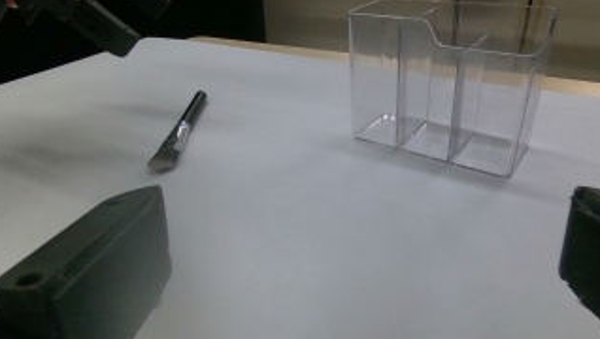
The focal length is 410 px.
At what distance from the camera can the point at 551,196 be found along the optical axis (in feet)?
0.812

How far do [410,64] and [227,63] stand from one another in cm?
33.0

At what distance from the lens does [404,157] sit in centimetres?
30.6

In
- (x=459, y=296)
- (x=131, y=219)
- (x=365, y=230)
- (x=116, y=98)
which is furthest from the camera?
(x=116, y=98)

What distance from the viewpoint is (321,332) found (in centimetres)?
18.6

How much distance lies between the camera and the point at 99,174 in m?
0.329

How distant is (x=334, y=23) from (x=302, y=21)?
0.152 meters

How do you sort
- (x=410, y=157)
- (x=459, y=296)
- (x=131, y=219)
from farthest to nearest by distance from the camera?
(x=410, y=157), (x=459, y=296), (x=131, y=219)

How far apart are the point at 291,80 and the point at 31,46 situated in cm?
76.5

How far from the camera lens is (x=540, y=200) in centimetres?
24.6

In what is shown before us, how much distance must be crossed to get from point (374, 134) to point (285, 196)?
0.092m

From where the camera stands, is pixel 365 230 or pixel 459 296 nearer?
pixel 459 296

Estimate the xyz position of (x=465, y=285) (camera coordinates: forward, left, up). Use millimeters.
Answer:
(199, -83, -58)

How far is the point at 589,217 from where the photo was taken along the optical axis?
0.264 ft

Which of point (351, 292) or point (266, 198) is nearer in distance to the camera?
point (351, 292)

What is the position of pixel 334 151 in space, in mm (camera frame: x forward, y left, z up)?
(324, -28, 14)

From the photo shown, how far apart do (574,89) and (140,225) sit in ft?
1.618

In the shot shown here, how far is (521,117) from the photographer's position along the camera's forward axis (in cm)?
24.2

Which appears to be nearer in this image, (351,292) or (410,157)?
(351,292)

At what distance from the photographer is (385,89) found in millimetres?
293

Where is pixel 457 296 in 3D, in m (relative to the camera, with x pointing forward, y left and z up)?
(0.193, -0.077, -0.062)

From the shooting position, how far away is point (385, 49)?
0.910 ft

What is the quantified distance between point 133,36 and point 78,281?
0.922 feet
